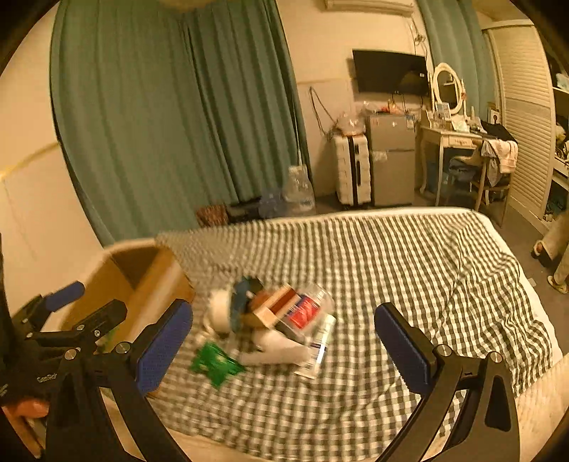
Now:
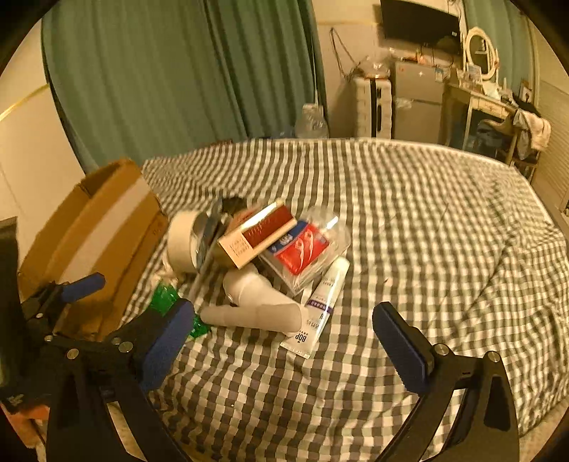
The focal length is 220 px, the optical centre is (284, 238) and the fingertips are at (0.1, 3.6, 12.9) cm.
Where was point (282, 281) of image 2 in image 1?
[293, 333]
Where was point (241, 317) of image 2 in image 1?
[268, 357]
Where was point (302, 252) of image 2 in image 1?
[303, 314]
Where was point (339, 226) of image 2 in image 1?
[326, 296]
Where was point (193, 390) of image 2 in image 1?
[239, 409]
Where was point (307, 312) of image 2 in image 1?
[310, 350]
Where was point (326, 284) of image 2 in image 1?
[320, 332]
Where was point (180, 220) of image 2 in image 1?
[219, 298]
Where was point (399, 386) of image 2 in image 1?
[375, 388]
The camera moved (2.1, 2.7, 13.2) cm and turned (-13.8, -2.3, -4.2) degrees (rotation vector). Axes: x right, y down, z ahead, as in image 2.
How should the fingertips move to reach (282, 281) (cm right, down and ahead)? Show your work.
Match in image 1: (293, 333)
Lens distortion: small
With the camera's turn undone = (293, 333) rotated by (13.8, 2.3, 4.2) degrees = (296, 276)
Disparity in x = 296 - 282 = 14 px
Pixels from centre = 296 - 284 = 12 px
Depth = (focal length × move right - pixels from centre × move ahead) / disparity = (220 × 2.1 - 12 × 13.2) / 14 = (462 - 158.4) / 14 = 303.6 / 14 = 21.7 cm
Right of the camera = (x - centre x) × depth / focal length = (282 - 284) × 21.7 / 220 = -0.2 cm
Down from the camera = (y - centre y) × depth / focal length = (281 - 238) × 21.7 / 220 = 4.2 cm
Offset = (right, down, depth) - fingertips = (-0.2, 4.2, 21.7) - (0.1, 3.6, 12.9) = (-0.3, 0.6, 8.8) cm
Between the fingers? no
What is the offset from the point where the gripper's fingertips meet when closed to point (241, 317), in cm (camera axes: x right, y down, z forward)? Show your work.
Match in image 1: (268, 357)
Lens distortion: large, but it mostly cancels out here
With the camera's turn undone = (268, 357) rotated by (13.8, 2.3, 4.2) degrees = (272, 294)
Disparity in x = 272 - 241 = 31 px
Pixels from centre = 272 - 284 = -12 px
Depth = (focal length × move right - pixels from centre × move ahead) / disparity = (220 × 2.1 - (-12) × 13.2) / 31 = (462 - (-158.4)) / 31 = 620.4 / 31 = 20.0 cm
Right of the camera ≈ -4.2 cm
Down from the camera ≈ 7.6 cm
Offset = (right, down, depth) - fingertips = (-4.2, 7.6, 20.0) - (0.1, 3.6, 12.9) = (-4.3, 4.0, 7.1) cm
Between the fingers? no
